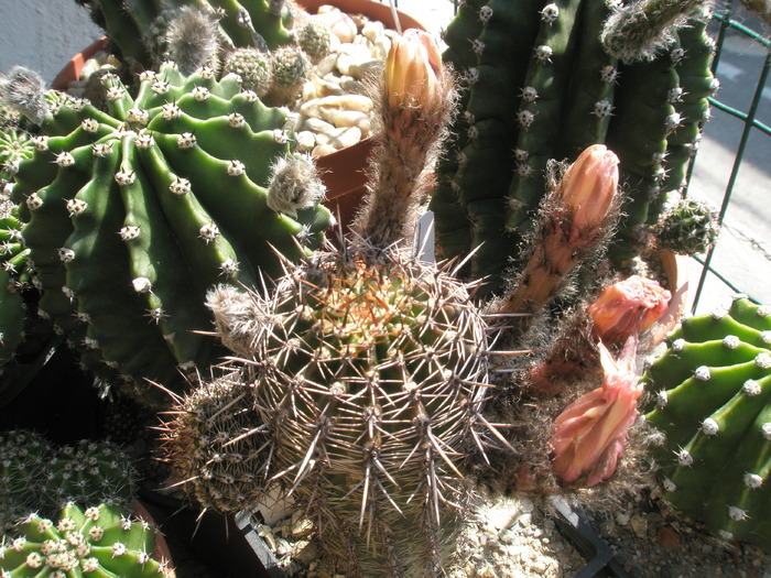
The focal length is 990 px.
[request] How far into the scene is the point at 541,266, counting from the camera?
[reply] 32.2 cm
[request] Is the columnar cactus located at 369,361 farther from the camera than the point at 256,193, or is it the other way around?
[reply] The point at 256,193
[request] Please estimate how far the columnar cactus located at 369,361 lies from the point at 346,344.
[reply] 0.8 cm
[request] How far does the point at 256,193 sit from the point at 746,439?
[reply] 19.6 cm
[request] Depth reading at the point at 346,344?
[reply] 28.6 cm
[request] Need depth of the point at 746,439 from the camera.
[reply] 35.6 cm
